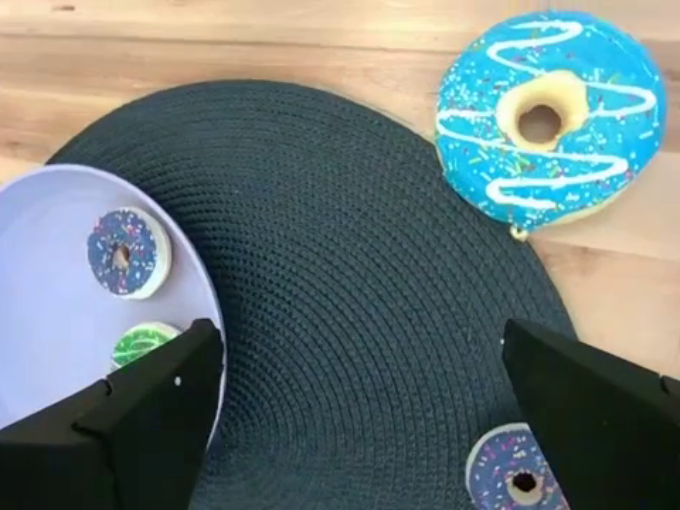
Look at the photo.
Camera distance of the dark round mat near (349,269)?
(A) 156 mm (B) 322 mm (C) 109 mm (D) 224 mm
(D)

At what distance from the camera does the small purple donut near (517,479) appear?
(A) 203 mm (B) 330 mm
(A)

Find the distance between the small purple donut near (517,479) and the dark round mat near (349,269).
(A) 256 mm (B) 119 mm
(B)

